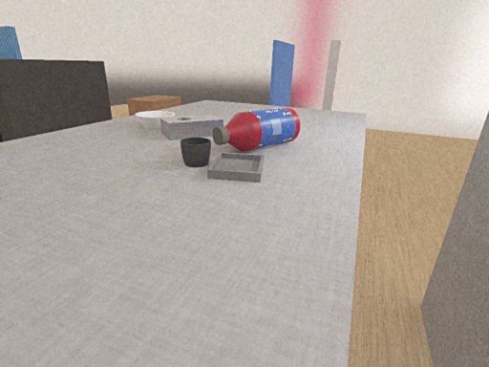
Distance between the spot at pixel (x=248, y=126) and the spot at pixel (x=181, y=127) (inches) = 6.6
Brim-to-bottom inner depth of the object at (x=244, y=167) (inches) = 0.3
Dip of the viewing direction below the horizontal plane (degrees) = 23
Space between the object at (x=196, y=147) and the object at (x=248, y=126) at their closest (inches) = 1.1
